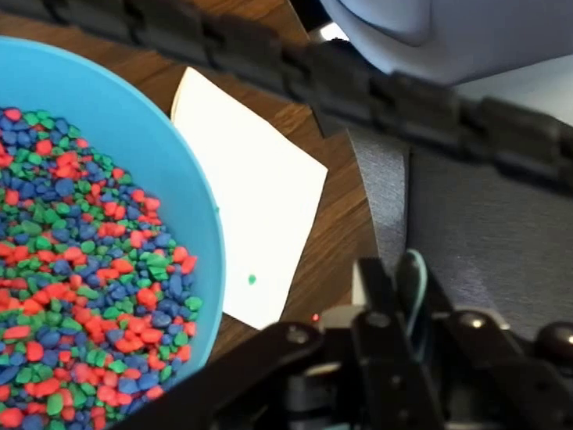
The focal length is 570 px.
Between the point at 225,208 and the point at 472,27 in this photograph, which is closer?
the point at 225,208

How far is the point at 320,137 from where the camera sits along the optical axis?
40.1 cm

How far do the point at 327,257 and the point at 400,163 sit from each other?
1.118m

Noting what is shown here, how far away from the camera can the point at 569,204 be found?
4.250ft

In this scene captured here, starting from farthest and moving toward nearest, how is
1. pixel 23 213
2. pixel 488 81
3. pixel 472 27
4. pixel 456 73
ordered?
pixel 488 81, pixel 456 73, pixel 472 27, pixel 23 213

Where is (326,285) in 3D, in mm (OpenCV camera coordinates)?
(28, 49, 397)

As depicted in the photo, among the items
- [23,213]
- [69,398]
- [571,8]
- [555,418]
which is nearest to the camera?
[555,418]

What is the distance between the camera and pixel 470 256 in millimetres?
1349

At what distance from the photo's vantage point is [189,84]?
0.334 m

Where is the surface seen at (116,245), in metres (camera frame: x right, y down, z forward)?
(-0.081, 0.015, 0.275)

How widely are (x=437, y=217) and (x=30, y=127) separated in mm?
1253

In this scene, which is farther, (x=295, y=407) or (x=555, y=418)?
(x=295, y=407)

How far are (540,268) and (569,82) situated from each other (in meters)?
0.615

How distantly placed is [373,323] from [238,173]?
9.34 inches

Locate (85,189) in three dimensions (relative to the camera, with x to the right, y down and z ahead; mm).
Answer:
(-96, -12, 273)

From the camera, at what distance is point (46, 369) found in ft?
0.751

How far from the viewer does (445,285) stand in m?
1.379

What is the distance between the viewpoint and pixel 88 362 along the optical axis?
0.775 feet

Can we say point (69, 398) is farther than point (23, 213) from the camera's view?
No

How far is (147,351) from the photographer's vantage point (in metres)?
0.260

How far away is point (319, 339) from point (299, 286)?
0.264m

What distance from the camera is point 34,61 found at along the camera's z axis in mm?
224

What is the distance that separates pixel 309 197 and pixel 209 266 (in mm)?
132
